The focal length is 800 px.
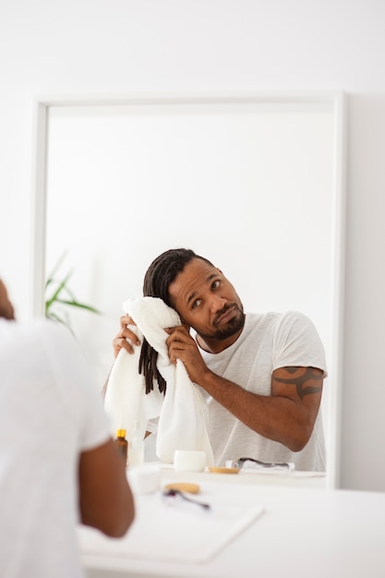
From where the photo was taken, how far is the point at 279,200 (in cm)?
201

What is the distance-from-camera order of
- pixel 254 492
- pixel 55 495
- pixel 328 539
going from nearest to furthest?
pixel 55 495 → pixel 328 539 → pixel 254 492

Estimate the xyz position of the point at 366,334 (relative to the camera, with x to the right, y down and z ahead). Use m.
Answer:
(0.43, 0.11, 1.99)

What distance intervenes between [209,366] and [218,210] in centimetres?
39

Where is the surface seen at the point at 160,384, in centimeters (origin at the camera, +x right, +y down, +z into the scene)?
(-8, 24, 205)

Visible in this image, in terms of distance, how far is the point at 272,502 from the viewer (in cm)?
184

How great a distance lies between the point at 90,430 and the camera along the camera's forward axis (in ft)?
3.59

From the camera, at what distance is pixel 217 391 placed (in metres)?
2.01

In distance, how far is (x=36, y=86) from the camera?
7.18 feet

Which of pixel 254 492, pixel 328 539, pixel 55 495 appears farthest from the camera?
pixel 254 492

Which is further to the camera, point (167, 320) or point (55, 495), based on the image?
point (167, 320)

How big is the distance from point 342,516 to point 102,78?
126 centimetres

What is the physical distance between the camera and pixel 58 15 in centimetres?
218

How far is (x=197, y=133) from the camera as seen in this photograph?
6.75ft

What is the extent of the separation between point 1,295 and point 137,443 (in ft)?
2.93

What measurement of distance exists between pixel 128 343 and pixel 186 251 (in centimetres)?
28

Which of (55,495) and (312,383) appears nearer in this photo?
(55,495)

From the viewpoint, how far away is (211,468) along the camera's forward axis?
2.00 metres

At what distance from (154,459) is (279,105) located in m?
0.95

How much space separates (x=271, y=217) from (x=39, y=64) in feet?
2.54

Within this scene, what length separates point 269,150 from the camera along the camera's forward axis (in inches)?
79.4

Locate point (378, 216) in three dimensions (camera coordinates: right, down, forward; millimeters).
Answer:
(459, -179, 1989)

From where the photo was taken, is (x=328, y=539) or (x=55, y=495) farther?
(x=328, y=539)
